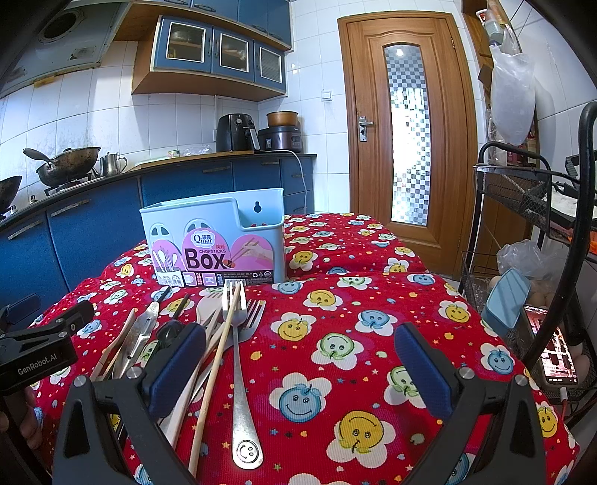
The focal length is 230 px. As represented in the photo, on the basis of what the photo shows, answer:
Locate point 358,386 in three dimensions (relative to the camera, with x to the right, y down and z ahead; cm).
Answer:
(3.8, 8.3, 13.0)

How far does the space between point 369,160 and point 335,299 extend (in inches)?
55.44

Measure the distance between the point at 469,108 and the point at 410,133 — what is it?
18.03 inches

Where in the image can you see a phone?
(556,358)

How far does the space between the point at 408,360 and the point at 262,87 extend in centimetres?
172.7

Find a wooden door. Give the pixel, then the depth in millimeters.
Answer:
(407,138), 1187 millimeters

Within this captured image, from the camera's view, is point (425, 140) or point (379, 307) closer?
point (379, 307)

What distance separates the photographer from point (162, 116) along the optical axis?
0.999 m

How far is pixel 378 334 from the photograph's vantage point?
17.6 centimetres

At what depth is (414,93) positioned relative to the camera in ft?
3.365

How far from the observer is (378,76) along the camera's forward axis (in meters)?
1.085

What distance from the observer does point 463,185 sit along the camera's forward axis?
1.093 m

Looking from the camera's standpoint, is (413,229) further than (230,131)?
Yes

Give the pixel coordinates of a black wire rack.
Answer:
(522, 194)

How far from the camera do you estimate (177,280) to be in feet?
0.898

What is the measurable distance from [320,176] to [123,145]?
1.352 metres

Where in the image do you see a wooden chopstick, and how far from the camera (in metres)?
(213, 376), 0.137 metres

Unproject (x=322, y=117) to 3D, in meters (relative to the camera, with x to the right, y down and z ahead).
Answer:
(0.164, -1.017, 1.415)

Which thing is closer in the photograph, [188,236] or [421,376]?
[421,376]

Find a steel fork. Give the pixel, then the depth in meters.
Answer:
(239, 373), 0.145 meters

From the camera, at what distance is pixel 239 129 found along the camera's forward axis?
46.17 inches

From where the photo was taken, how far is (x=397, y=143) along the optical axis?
1.235 meters
